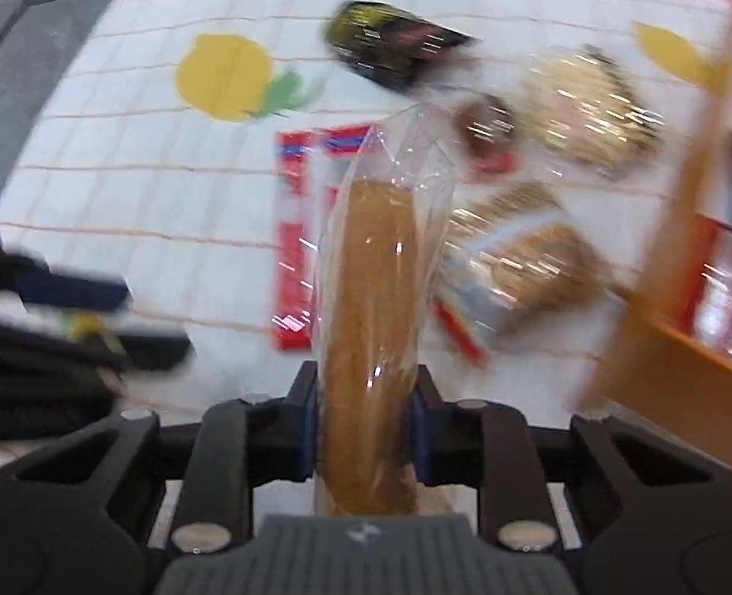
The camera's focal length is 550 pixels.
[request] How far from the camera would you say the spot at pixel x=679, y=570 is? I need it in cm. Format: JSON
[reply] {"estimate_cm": 4.8}
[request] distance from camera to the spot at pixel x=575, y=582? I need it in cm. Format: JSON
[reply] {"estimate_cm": 5.1}
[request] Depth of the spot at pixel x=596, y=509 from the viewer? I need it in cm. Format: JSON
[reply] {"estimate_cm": 7.0}
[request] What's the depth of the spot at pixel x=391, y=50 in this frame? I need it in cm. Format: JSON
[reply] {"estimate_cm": 32.0}
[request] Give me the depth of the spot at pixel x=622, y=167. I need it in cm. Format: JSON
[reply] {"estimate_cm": 28.1}
